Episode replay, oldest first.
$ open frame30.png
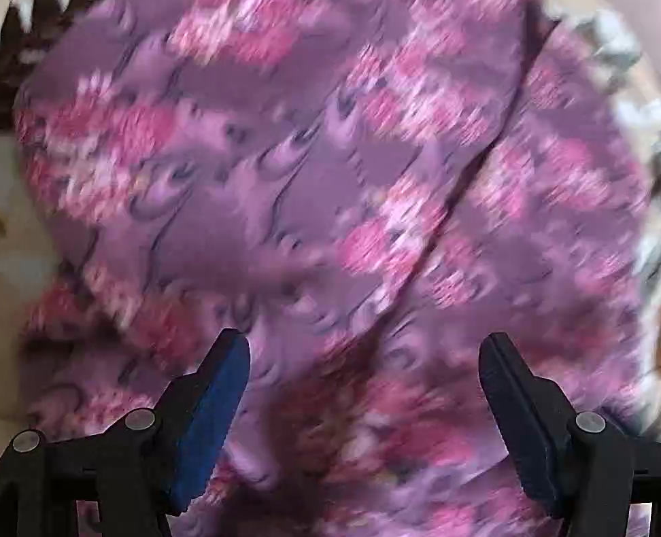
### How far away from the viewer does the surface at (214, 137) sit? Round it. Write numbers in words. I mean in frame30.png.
fourteen centimetres

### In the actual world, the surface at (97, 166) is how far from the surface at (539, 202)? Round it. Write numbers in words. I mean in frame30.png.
twenty-two centimetres

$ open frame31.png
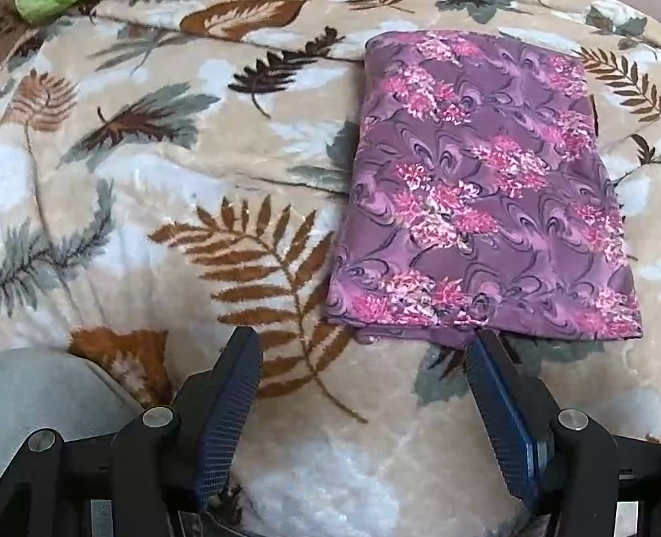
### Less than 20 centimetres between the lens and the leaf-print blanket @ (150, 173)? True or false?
false

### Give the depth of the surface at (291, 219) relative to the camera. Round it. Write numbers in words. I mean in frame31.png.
twenty-nine centimetres

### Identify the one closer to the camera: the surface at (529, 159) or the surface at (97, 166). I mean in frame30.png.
the surface at (97, 166)

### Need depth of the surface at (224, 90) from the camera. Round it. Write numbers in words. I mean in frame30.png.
fourteen centimetres

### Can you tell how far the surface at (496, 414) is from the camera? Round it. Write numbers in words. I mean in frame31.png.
nine centimetres

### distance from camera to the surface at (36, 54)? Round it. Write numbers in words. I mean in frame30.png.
twelve centimetres

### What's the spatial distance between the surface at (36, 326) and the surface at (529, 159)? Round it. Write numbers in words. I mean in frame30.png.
twenty-six centimetres

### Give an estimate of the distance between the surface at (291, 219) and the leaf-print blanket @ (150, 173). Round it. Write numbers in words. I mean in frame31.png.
twelve centimetres

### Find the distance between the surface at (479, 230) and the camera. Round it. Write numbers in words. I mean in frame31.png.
twenty-five centimetres

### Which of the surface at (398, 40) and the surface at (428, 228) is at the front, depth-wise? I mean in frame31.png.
the surface at (428, 228)

